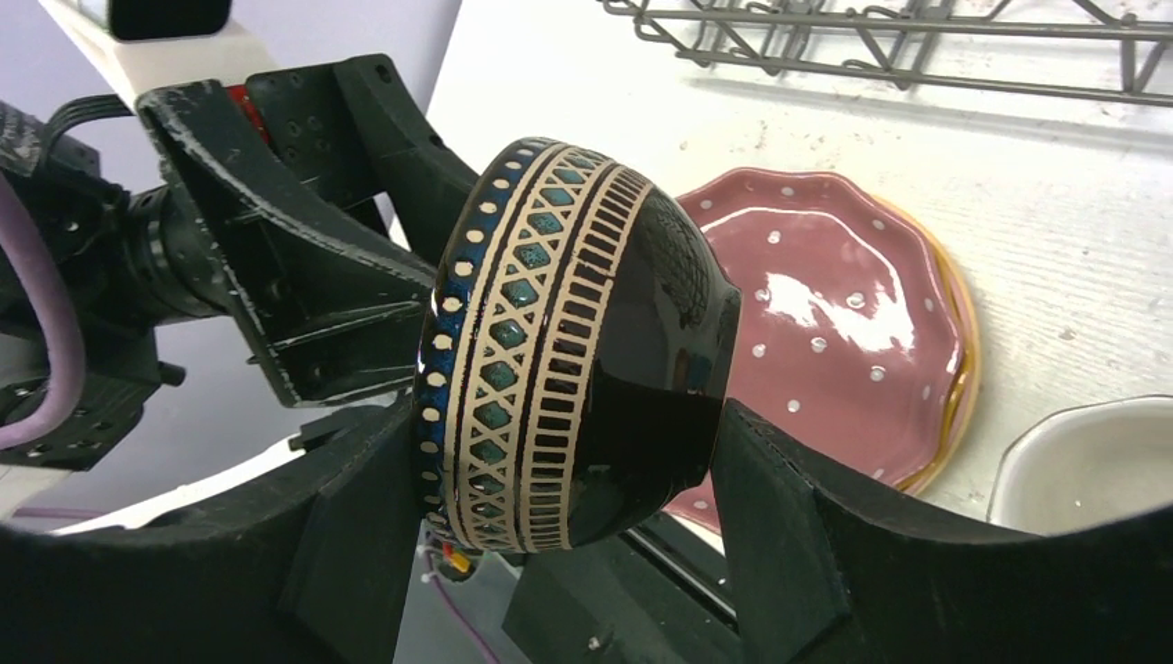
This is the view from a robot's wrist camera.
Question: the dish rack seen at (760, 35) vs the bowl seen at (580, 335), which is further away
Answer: the dish rack

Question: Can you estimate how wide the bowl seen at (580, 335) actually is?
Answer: 66 mm

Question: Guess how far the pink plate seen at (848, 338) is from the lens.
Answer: 301 mm

